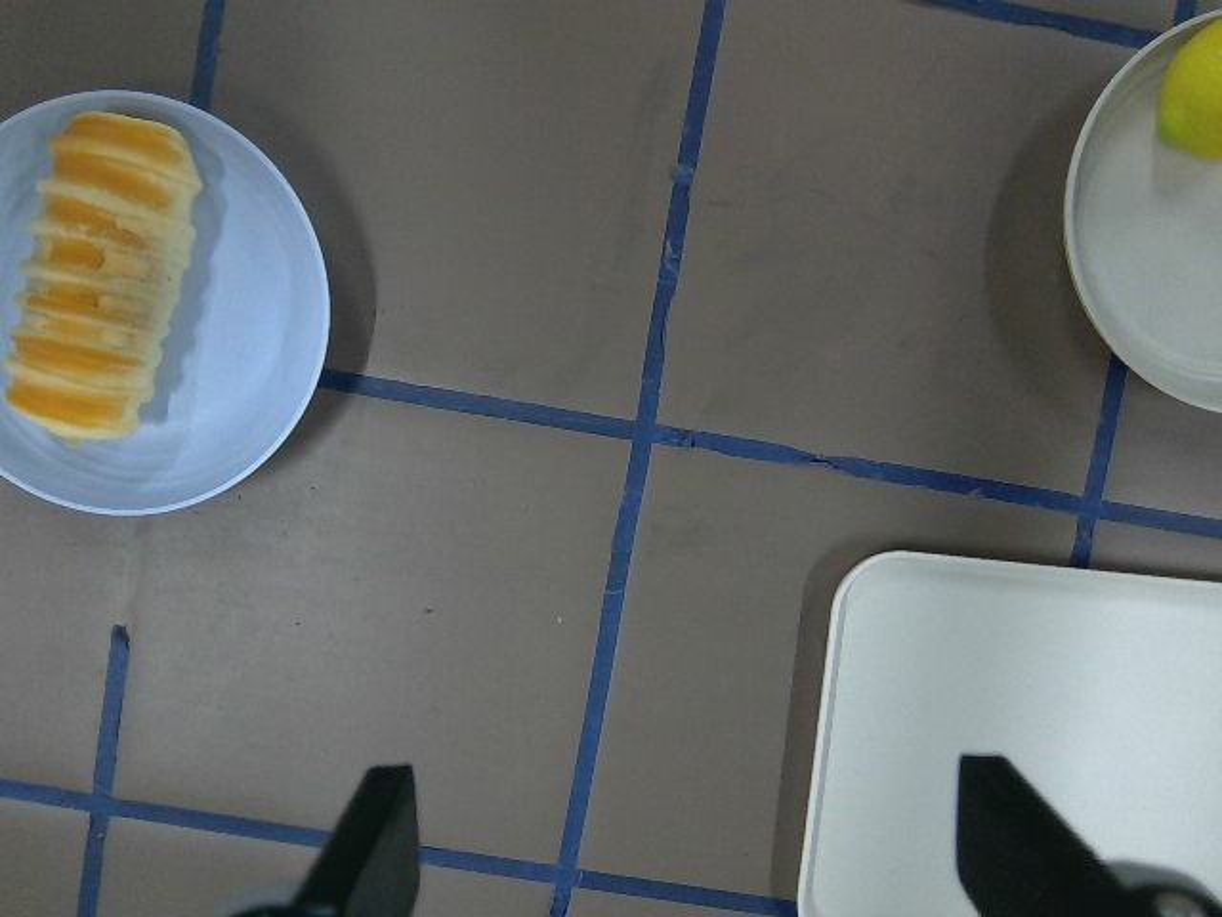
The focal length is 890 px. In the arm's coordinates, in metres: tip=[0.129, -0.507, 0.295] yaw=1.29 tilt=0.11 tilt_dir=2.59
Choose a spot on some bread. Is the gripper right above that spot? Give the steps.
Bread: at (94, 276)
Spot straight below the gripper: (624, 567)
Offset right in the image ≈ -0.235 m
Offset up in the image ≈ 0.144 m
Image right, in the arm's axes = (cos(yaw), sin(yaw)) = (cos(1.29), sin(1.29)) = (0.277, 0.961)
Image up, in the arm's axes = (-sin(yaw), cos(yaw)) = (-0.961, 0.277)
Move = offset right × image right + offset up × image up = -0.235 × (0.277, 0.961) + 0.144 × (-0.961, 0.277) = (-0.203, -0.186) m
Goal = tip + move = (0.129, -0.507) + (-0.203, -0.186) = (-0.074, -0.693) m
Length of the move = √((-0.203)² + (-0.186)²) = 0.275 m
Lined up (within 0.02 m)? 0.275 ≥ 0.02, so no
